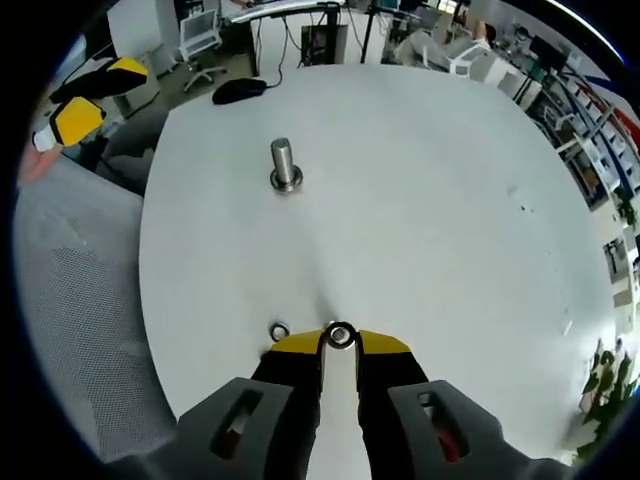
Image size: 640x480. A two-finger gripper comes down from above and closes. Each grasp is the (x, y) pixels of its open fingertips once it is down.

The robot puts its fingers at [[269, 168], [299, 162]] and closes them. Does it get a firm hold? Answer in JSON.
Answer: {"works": true}

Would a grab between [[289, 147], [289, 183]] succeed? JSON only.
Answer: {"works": true}

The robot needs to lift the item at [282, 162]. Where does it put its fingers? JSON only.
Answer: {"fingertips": [[265, 171], [303, 162]]}

